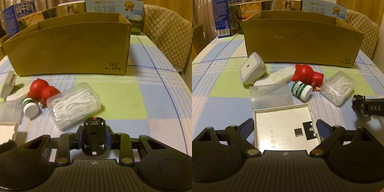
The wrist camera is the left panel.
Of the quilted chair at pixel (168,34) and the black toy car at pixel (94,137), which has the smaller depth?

The black toy car sits closer.

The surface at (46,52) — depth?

I'd estimate 0.23 metres.

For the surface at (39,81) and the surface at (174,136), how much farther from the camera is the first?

Looks like 0.05 metres.

